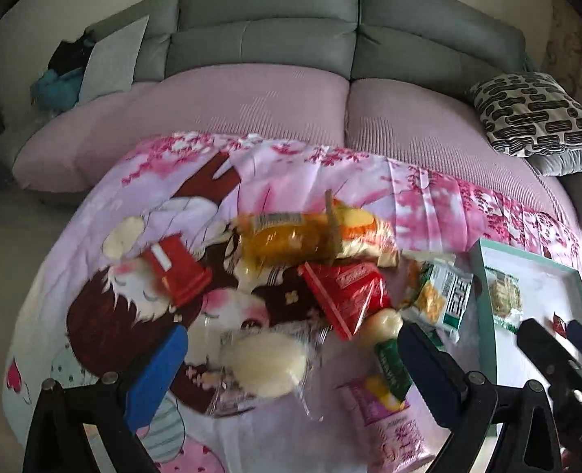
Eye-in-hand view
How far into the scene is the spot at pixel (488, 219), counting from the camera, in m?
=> Somewhere near 0.299 metres.
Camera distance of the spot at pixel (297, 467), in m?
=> I'd say 0.135 metres.
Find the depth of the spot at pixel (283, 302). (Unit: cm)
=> 22.8 centimetres from the camera.
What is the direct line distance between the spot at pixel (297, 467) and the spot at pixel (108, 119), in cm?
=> I get 89.8 centimetres.
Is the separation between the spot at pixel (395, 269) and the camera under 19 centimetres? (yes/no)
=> no
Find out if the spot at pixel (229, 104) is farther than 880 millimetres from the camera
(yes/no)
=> no
